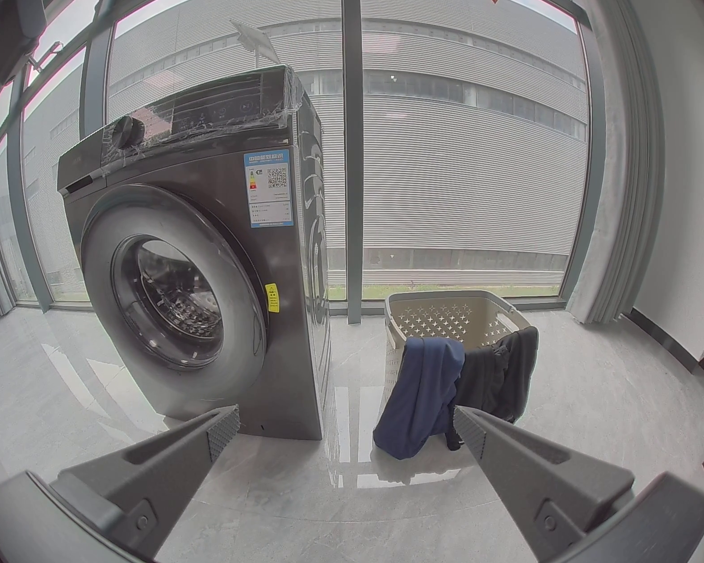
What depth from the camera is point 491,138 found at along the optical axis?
0.960m

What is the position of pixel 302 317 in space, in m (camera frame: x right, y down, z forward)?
(-0.087, 0.062, 0.397)

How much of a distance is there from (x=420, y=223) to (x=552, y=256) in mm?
954

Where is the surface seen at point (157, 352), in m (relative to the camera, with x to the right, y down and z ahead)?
(-0.475, 0.170, 0.442)

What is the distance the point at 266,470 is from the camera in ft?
1.585

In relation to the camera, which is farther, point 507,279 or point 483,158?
point 507,279

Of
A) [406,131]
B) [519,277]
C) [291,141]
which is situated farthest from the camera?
[519,277]

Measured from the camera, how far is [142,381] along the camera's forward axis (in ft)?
1.629

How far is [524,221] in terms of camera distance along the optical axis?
1134 mm

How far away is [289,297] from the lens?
0.381 m

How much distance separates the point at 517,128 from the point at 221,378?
1.591 m

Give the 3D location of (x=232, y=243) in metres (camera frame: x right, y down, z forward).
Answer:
(-0.179, -0.058, 0.323)

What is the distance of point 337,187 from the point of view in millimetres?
977

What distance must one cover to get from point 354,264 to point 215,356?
28.22 inches

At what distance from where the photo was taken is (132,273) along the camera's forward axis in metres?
0.403

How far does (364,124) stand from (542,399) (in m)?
1.338

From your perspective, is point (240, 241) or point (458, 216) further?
point (458, 216)

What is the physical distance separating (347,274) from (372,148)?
590 mm

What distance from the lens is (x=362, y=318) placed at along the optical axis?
1.204 m

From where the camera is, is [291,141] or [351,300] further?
[351,300]

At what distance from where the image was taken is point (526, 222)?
1135mm

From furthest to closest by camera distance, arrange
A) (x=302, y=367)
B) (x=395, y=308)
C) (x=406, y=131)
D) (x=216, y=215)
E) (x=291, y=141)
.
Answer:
1. (x=406, y=131)
2. (x=395, y=308)
3. (x=302, y=367)
4. (x=216, y=215)
5. (x=291, y=141)

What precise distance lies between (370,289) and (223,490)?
1.077 metres
